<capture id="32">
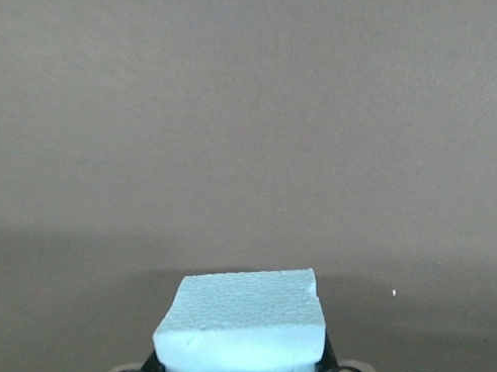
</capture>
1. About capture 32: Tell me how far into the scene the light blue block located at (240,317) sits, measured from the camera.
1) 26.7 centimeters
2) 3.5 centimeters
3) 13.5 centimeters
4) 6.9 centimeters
3) 13.5 centimeters
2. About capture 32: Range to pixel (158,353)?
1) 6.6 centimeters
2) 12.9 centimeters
2) 12.9 centimeters
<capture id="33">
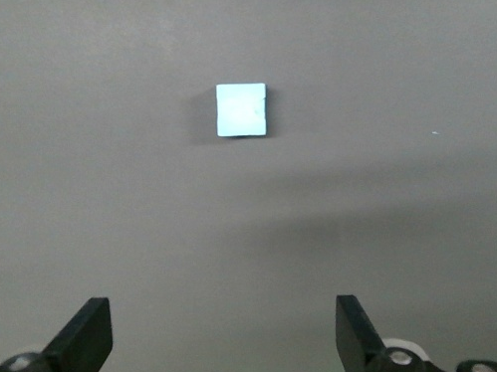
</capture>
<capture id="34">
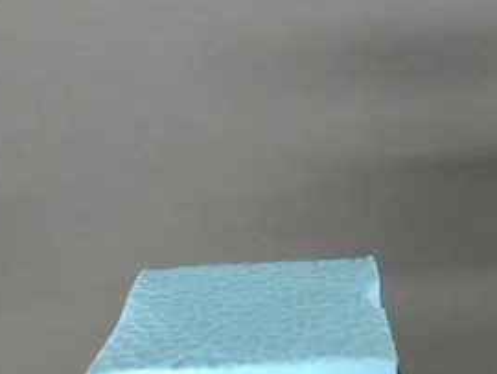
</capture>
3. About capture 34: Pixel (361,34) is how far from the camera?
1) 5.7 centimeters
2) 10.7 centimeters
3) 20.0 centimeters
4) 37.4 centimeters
4) 37.4 centimeters
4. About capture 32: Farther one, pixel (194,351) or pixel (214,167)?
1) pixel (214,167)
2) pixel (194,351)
1) pixel (214,167)
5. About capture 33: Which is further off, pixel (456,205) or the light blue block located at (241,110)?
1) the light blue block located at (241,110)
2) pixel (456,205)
2) pixel (456,205)
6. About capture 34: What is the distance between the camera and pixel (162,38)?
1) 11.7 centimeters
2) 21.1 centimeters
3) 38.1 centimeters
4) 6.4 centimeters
3) 38.1 centimeters
